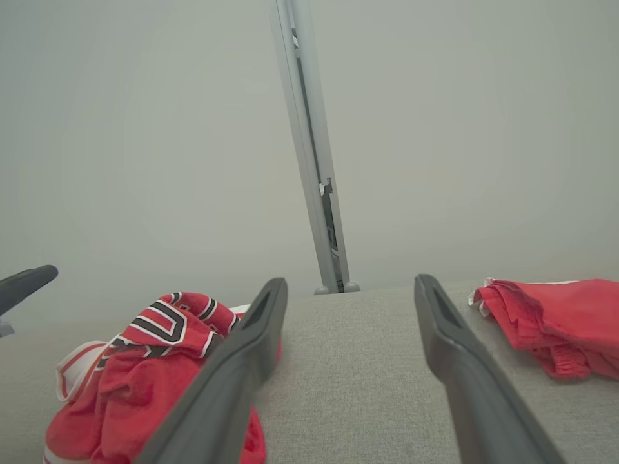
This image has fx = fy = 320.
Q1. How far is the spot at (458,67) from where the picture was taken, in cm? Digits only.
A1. 59.4

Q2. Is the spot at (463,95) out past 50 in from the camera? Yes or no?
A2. No.

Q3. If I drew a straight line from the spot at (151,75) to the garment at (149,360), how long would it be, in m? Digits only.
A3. 0.659

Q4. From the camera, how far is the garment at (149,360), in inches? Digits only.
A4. 8.5

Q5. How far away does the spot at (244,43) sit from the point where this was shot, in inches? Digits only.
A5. 25.6

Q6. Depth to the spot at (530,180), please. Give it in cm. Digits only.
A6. 62.3

